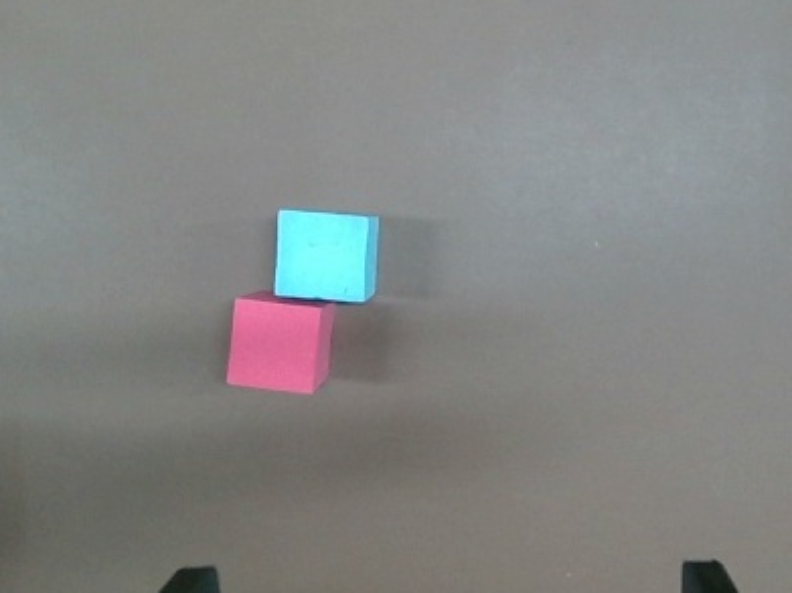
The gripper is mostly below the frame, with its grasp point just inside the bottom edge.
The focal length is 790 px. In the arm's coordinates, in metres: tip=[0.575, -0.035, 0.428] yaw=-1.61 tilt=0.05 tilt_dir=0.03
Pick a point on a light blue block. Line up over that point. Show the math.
Light blue block: at (329, 256)
Where the gripper would land: (487, 328)
Error right in the image ≈ -0.105 m
Error up in the image ≈ 0.057 m
Image right, in the arm's axes = (cos(yaw), sin(yaw)) = (cos(-1.61), sin(-1.61)) = (-0.039, -0.999)
Image up, in the arm's axes = (-sin(yaw), cos(yaw)) = (0.999, -0.039)
Move = error right * image right + error up * image up = -0.105 * (-0.039, -0.999) + 0.057 * (0.999, -0.039) = (0.061, 0.103) m
Goal = tip + move = (0.575, -0.035) + (0.061, 0.103) = (0.636, 0.068) m
Distance to move = sqrt(0.061^2 + 0.103^2) = 0.120 m
Lined up before the move (within 0.02 m)? 0.120 >= 0.02, so no
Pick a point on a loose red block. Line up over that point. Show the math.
Loose red block: at (282, 341)
Where the gripper would land: (487, 328)
Error right in the image ≈ -0.139 m
Error up in the image ≈ 0.000 m
Image right, in the arm's axes = (cos(yaw), sin(yaw)) = (cos(-1.61), sin(-1.61)) = (-0.039, -0.999)
Image up, in the arm's axes = (-sin(yaw), cos(yaw)) = (0.999, -0.039)
Move = error right * image right + error up * image up = -0.139 * (-0.039, -0.999) + 0.000 * (0.999, -0.039) = (0.005, 0.139) m
Goal = tip + move = (0.575, -0.035) + (0.005, 0.139) = (0.580, 0.104) m
Distance to move = sqrt(0.005^2 + 0.139^2) = 0.139 m
Lined up before the move (within 0.02 m)? 0.139 >= 0.02, so no
